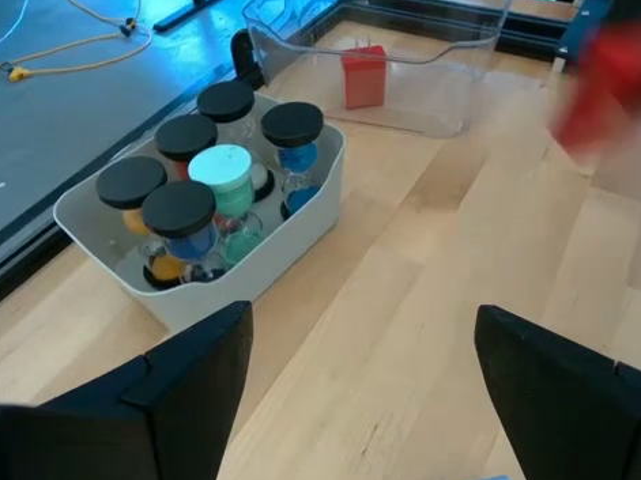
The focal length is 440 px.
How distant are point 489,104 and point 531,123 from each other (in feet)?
0.173

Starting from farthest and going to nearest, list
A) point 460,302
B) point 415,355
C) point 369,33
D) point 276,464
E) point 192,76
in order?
point 192,76 → point 369,33 → point 460,302 → point 415,355 → point 276,464

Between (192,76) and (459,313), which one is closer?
(459,313)

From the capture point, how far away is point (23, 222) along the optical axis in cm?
166.9

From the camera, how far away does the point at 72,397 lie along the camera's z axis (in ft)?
0.198

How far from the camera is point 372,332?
1.062ft

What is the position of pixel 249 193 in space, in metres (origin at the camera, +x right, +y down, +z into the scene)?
(-0.051, -0.033, 0.317)

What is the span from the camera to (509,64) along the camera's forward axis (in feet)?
1.797

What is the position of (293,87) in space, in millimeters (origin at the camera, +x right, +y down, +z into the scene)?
(-31, -170, 494)

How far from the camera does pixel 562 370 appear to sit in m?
0.072

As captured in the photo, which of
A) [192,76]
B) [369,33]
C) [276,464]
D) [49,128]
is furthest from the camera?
[192,76]

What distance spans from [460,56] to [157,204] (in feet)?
0.944

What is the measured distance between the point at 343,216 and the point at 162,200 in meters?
0.170

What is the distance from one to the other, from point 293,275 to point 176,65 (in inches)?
93.19

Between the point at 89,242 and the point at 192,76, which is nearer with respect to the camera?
the point at 89,242

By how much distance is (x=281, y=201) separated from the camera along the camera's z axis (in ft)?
1.371

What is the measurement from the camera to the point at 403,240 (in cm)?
37.9

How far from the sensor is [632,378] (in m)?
0.067

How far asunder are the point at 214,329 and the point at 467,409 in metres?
0.246

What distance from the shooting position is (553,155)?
0.433 meters

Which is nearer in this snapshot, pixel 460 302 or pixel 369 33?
pixel 460 302

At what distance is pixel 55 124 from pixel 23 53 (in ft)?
2.892

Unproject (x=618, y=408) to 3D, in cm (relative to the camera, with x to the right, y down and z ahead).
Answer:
(4.1, 2.3, 6.0)
